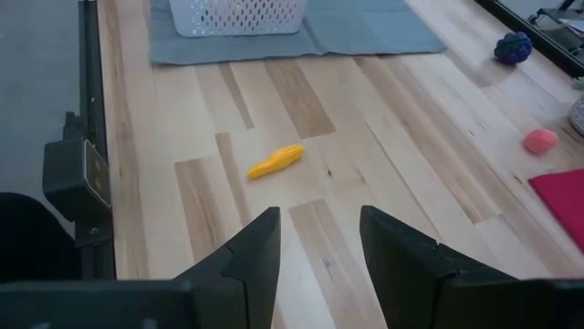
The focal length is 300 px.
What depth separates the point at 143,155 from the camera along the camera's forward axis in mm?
274

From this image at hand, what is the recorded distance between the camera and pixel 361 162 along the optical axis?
317mm

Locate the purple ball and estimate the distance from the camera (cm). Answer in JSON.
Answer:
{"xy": [511, 46], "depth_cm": 47.7}

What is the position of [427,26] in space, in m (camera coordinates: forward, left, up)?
(0.527, -0.242, 0.252)

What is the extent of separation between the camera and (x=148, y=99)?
1.033 ft

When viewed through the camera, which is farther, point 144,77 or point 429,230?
point 144,77

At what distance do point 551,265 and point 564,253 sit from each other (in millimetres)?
27

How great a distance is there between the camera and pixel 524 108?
0.43 m

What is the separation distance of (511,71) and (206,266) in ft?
1.98

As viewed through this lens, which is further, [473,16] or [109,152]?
[473,16]

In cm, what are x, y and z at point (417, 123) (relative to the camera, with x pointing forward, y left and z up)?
(37.0, -15.6, 5.3)

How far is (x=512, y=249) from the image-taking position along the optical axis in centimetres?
28.8

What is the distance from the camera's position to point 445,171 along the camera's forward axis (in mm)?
333

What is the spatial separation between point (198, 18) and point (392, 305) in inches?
15.27

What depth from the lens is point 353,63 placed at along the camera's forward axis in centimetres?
42.0

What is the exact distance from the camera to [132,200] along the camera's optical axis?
24.8cm

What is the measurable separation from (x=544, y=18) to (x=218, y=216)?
367.1cm

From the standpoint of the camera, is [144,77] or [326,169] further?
[144,77]
